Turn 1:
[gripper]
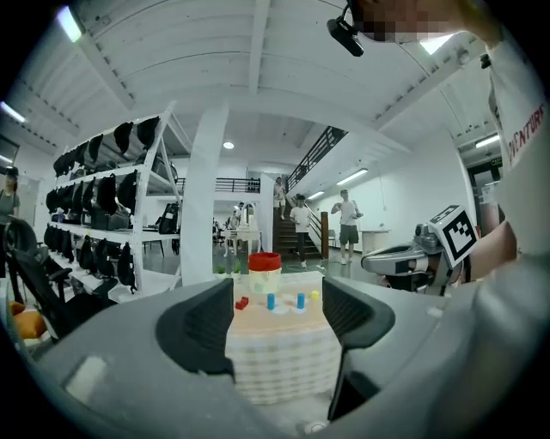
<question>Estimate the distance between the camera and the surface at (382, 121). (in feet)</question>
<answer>About 4.8 ft</answer>
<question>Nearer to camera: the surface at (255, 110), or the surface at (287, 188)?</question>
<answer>The surface at (255, 110)</answer>
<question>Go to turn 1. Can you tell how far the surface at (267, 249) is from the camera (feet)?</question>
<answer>About 10.4 ft</answer>
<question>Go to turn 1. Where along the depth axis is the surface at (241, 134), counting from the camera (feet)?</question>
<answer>About 19.3 ft</answer>
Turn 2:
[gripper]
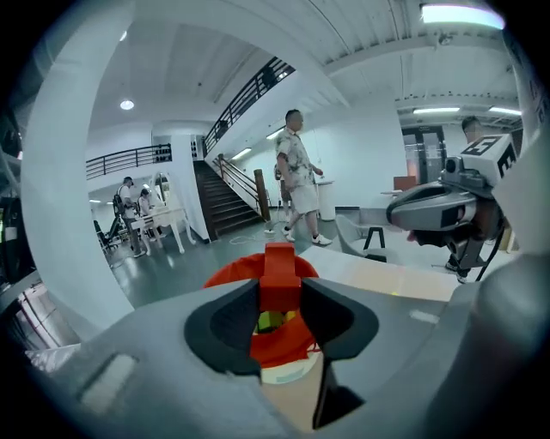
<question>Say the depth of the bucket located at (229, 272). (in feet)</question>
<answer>About 0.7 ft</answer>
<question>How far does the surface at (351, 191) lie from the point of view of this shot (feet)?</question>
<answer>About 9.2 ft</answer>
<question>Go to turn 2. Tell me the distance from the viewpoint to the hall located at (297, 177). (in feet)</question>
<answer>About 4.7 ft</answer>
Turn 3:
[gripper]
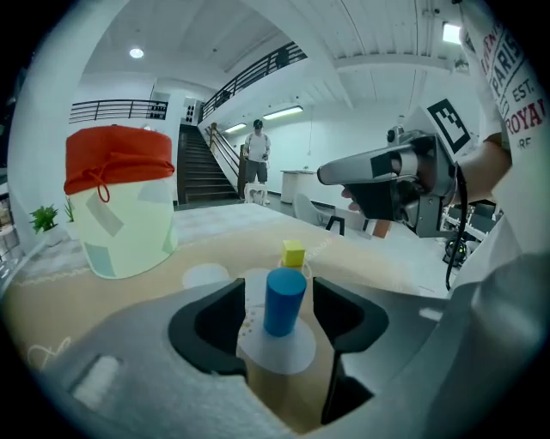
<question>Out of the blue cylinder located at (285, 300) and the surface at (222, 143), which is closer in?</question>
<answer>The blue cylinder located at (285, 300)</answer>
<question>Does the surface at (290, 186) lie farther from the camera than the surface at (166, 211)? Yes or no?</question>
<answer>Yes</answer>
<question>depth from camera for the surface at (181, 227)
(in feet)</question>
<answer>About 0.9 ft</answer>
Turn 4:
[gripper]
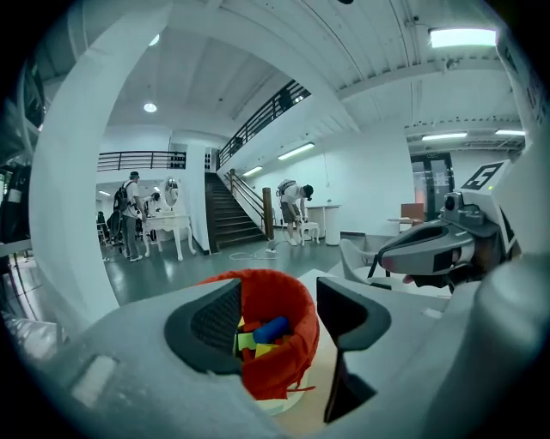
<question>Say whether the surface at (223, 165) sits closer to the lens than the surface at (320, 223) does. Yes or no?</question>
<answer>No</answer>
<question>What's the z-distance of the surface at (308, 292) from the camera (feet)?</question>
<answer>About 0.5 ft</answer>
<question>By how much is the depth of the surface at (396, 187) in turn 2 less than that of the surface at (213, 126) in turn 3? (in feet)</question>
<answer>5.5 ft</answer>
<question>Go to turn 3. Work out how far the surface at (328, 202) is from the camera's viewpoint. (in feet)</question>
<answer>About 9.9 ft</answer>
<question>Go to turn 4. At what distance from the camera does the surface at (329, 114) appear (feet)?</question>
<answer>About 6.3 ft</answer>
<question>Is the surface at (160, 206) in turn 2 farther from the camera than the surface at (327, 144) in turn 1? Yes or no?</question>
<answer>No</answer>
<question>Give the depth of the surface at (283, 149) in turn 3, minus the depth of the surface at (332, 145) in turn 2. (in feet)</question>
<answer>2.6 ft</answer>
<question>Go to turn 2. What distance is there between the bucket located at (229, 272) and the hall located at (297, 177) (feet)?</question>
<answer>About 4.4 ft</answer>
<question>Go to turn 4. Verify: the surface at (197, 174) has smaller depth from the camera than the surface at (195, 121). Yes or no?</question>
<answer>Yes</answer>
